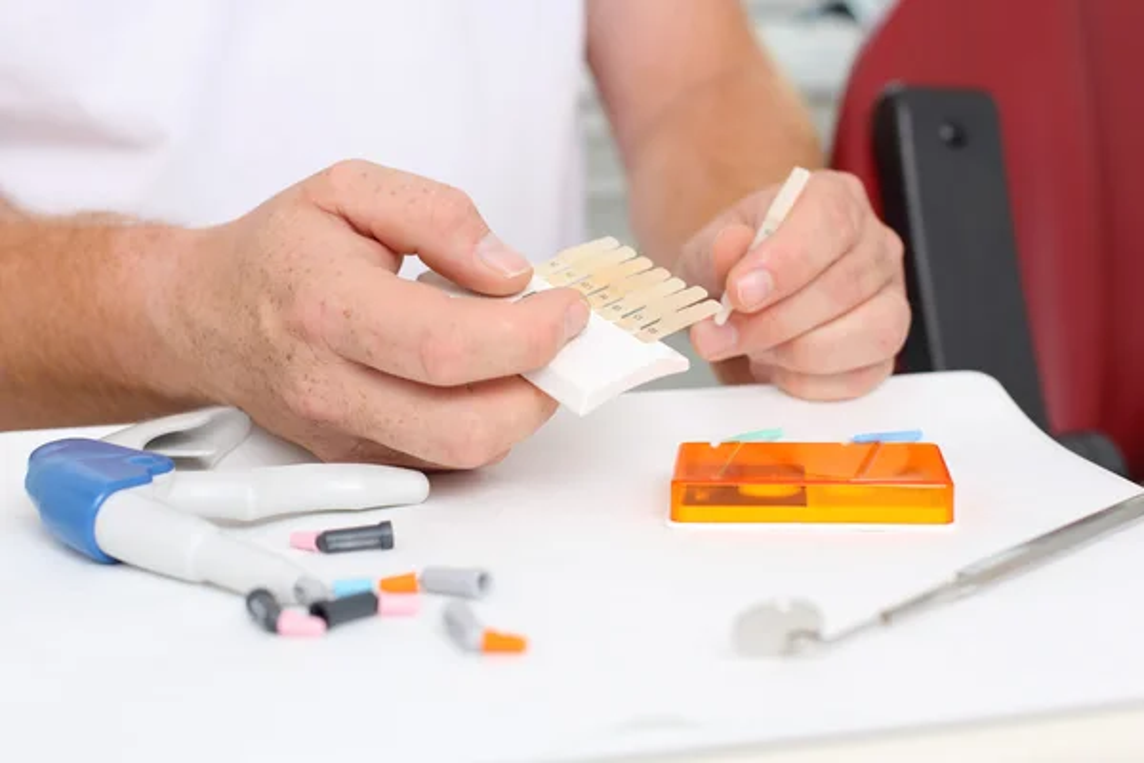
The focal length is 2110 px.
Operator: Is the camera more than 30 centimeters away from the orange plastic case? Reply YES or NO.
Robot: YES
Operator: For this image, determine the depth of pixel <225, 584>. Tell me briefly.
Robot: About 59.8 centimeters from the camera.
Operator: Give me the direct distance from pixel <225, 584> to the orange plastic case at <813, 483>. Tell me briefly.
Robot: The distance is about 17.6 centimeters.
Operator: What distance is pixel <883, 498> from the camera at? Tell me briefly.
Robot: 62.9 centimeters.
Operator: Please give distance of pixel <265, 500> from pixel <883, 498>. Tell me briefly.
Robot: They're about 18.7 centimeters apart.
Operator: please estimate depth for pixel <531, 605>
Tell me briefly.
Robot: 58.2 centimeters from the camera.
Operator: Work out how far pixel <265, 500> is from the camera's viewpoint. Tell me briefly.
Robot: Maybe 64.3 centimeters.
